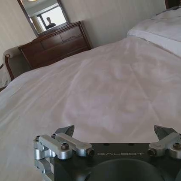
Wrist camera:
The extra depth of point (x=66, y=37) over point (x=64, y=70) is 1.84m.
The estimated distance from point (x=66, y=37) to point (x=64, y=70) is 2.01m.
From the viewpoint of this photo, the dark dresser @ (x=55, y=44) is 2.92m away.
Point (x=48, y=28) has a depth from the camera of 3.26m.
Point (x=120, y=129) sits 0.35m from the camera.
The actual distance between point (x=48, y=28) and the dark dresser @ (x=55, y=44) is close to 0.55m.
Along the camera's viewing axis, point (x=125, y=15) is 3.11m out.
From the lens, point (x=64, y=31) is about 2.84m away.
